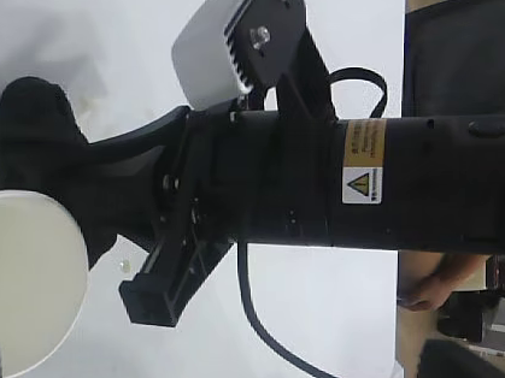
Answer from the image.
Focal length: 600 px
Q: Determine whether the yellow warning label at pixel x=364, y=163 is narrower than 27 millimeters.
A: yes
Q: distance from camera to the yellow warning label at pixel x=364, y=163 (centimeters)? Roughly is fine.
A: 22 centimeters
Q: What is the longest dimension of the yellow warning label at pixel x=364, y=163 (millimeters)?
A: 32 millimeters
